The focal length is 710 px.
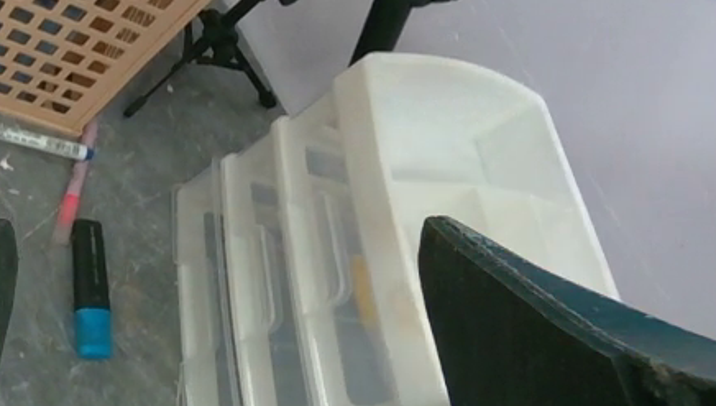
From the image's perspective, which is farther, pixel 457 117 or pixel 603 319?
pixel 457 117

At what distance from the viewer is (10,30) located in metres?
0.44

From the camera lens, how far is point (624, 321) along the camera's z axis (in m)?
0.10

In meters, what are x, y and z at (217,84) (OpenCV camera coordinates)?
(-0.145, -0.123, 0.720)

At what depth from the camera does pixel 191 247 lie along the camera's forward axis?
1.913 feet

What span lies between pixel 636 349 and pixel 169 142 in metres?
0.59

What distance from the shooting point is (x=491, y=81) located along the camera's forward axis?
1.768ft

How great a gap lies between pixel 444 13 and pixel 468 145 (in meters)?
0.18

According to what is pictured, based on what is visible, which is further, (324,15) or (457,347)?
(324,15)

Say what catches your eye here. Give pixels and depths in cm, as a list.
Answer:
- blue-capped marker (91, 288): 49.6 cm

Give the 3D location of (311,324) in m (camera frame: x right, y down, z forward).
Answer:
(-0.032, 0.078, 0.469)

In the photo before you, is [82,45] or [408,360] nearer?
[408,360]

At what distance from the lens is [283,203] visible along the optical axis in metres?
0.51

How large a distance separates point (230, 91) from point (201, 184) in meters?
0.17

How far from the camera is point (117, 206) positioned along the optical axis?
56.0 centimetres

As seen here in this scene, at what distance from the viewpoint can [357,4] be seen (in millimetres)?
753

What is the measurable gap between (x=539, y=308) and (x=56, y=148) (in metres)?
0.49

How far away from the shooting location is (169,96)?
0.66m
